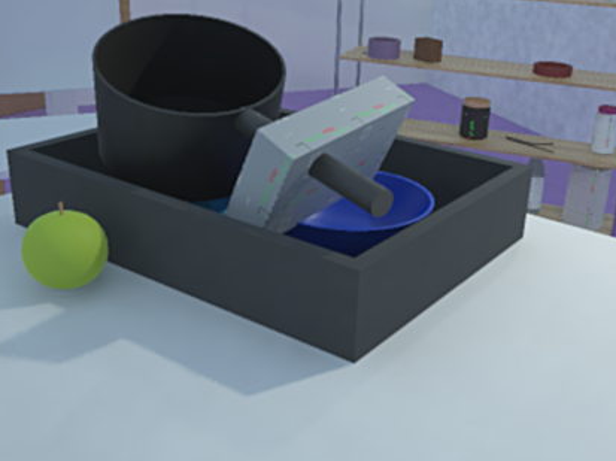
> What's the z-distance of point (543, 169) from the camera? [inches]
91.7
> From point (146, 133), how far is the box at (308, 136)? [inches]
6.0
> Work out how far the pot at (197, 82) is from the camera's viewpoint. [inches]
33.3
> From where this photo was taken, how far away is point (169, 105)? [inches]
33.0
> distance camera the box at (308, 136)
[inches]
24.5
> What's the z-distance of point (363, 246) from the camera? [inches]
27.5
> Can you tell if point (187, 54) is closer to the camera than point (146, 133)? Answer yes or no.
no
